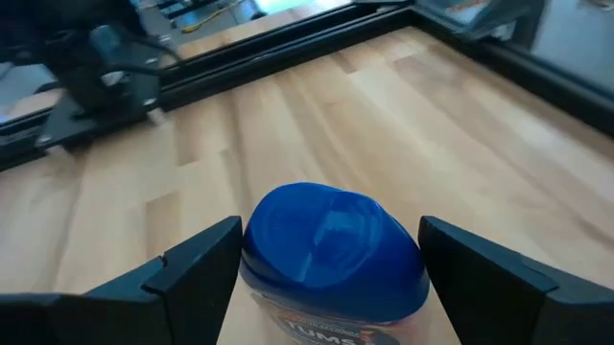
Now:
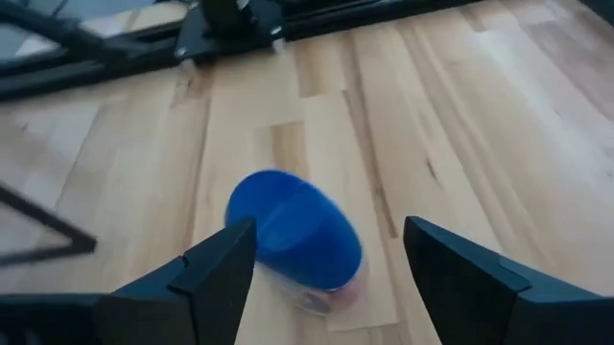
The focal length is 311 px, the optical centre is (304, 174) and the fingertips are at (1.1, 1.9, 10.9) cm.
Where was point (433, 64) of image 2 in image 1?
[310, 110]
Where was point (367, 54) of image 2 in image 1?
[248, 110]
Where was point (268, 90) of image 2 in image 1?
[144, 164]
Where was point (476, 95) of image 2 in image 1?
[352, 132]
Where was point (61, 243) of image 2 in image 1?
out of view
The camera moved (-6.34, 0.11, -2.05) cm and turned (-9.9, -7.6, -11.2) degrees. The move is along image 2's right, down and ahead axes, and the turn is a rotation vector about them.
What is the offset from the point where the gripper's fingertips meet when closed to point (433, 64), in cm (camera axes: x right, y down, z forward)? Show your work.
Same point in image 1: (310, 110)
Lens distortion: small
Without the rotation = (310, 110) rotated by (9.9, 7.6, 11.2) degrees = (372, 57)
Shift in x = 372 − 433 = -61 px
Pixels from centre = 372 − 304 = 68 px
Depth = (focal length × move right − pixels from centre × move ahead) ÷ shift = (311 × (-6.34) − 68 × (-2.05)) ÷ (-61) = (-1971.74 − (-139.4)) ÷ (-61) = -1832.34 ÷ (-61) = 30.0 cm
Right of the camera = (x − centre x) × depth ÷ focal length = (433 − 304) × 30.0 ÷ 311 = 12.4 cm
Down from the camera = (y − centre y) × depth ÷ focal length = (64 − 174) × 30.0 ÷ 311 = -10.6 cm
Offset = (right, down, depth) − fingertips = (12.4, -10.6, 30.0) − (1.1, 1.9, 10.9) = (11.3, -12.5, 19.1) cm
Would the fingertips close on that exact spot? no
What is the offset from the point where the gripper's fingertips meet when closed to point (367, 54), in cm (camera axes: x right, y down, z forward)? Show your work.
Same point in image 1: (248, 110)
Lens distortion: small
Without the rotation = (248, 110) rotated by (9.9, 7.6, 11.2) degrees = (307, 47)
Shift in x = 307 − 367 = -60 px
Pixels from centre = 307 − 304 = 3 px
Depth = (focal length × move right − pixels from centre × move ahead) ÷ shift = (311 × (-6.34) − 3 × (-2.05)) ÷ (-60) = (-1971.74 − (-6.15)) ÷ (-60) = -1965.59 ÷ (-60) = 32.8 cm
Right of the camera ≈ 6.7 cm
Down from the camera ≈ -12.8 cm
Offset = (right, down, depth) − fingertips = (6.7, -12.8, 32.8) − (1.1, 1.9, 10.9) = (5.6, -14.7, 21.9) cm
Would the fingertips close on that exact spot? no
